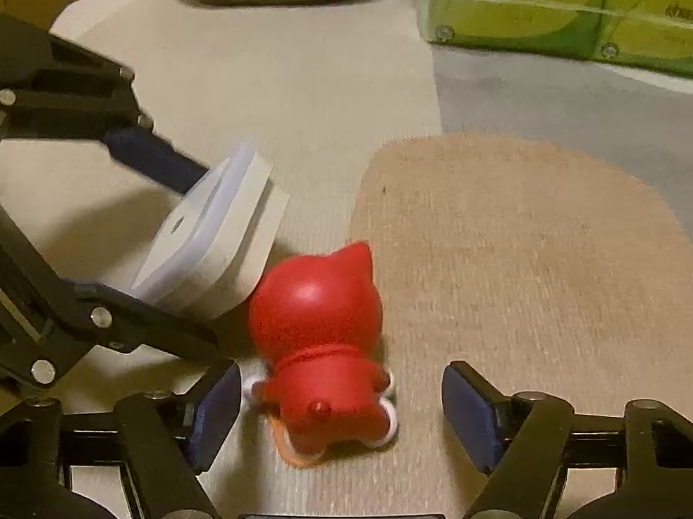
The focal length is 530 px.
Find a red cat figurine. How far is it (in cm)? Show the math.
Location: (316, 309)
Opposite edges: (301, 255), (327, 447)
Span in the image = √((327 − 301)² + (447 − 255)²) = 194 px
Real span ≈ 6.1 cm
Distance from the camera = focal length × real span / span in the image = 530 × 6.1 / 194 = 16.7 cm
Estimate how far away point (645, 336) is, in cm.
18.9
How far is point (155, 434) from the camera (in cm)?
8.0
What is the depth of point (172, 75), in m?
0.345
